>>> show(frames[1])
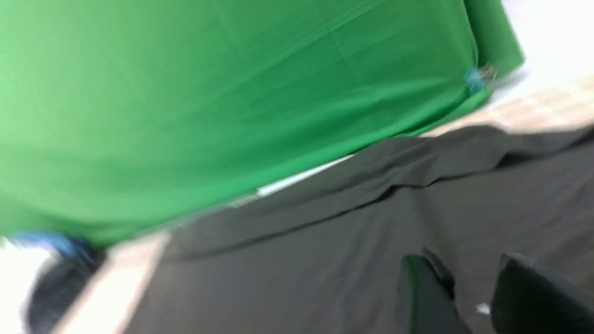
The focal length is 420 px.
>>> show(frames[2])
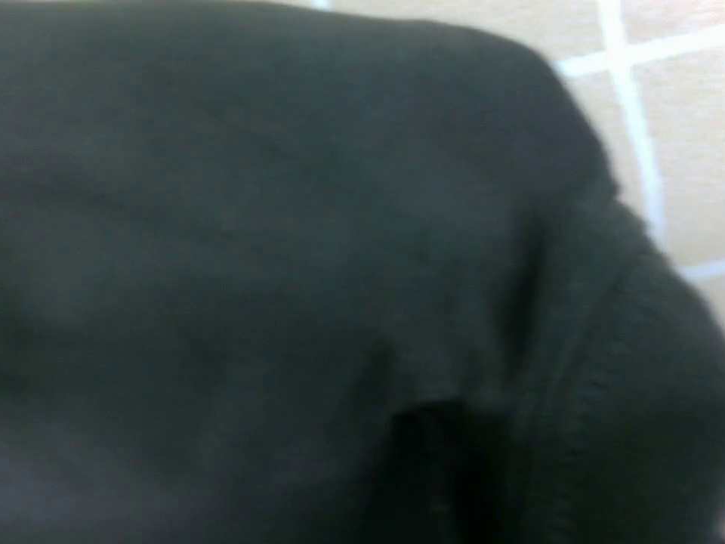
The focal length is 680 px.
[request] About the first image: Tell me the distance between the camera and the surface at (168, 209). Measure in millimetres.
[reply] 758 millimetres
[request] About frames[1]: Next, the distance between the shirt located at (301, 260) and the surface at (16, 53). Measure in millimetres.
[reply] 551 millimetres
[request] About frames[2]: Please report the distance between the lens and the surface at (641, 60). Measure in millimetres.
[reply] 124 millimetres
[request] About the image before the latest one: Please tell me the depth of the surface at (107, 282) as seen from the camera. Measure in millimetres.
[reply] 674 millimetres
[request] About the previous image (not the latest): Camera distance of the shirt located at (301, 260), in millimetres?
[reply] 495 millimetres
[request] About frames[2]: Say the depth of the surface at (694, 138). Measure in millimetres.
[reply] 124 millimetres
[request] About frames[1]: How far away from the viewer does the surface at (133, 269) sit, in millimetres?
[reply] 673 millimetres
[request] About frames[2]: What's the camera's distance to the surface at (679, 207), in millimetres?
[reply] 126 millimetres
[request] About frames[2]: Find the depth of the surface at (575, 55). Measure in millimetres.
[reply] 125 millimetres
